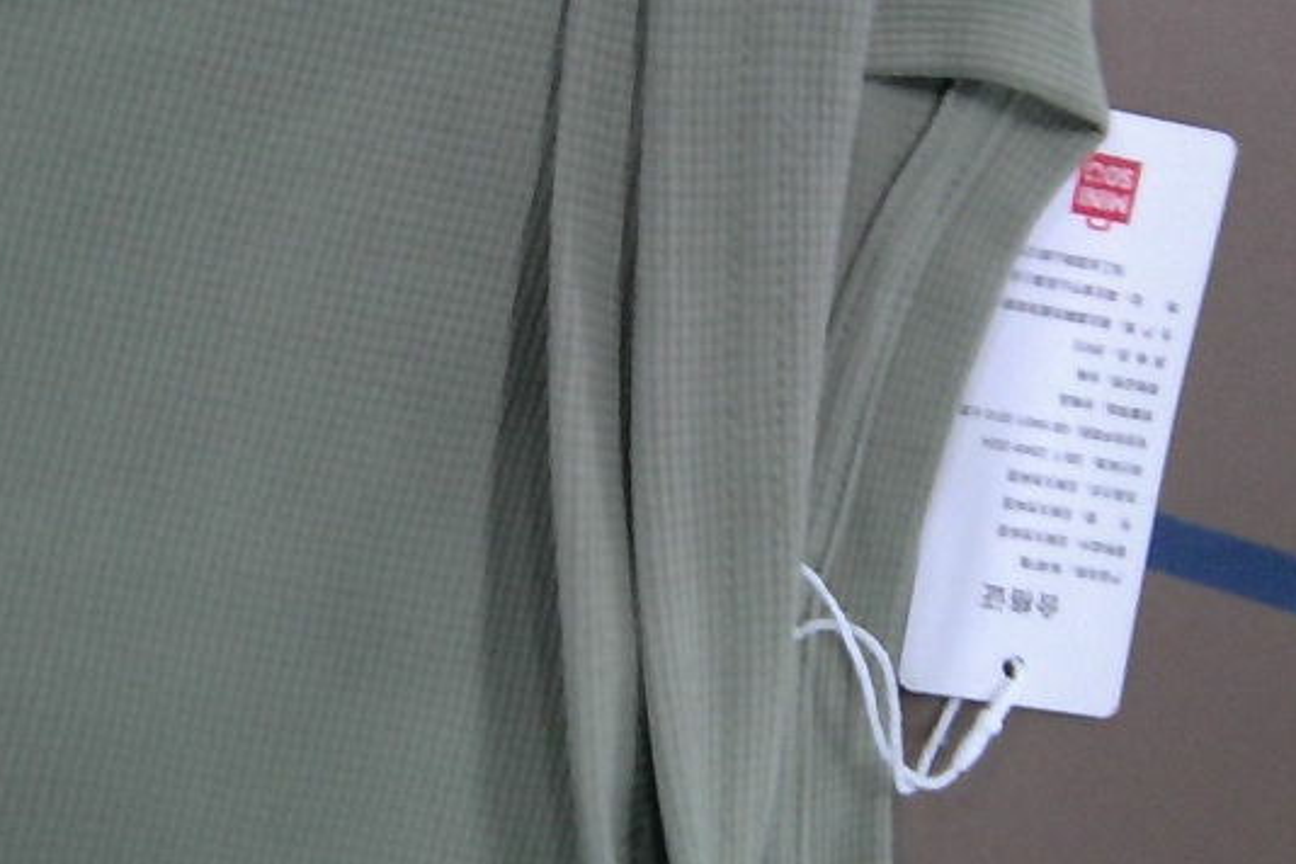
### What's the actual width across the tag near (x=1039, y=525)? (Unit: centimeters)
3.7 centimeters

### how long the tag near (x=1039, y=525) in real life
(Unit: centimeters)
9.3 centimeters

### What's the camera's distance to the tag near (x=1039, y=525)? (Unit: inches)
7.5 inches

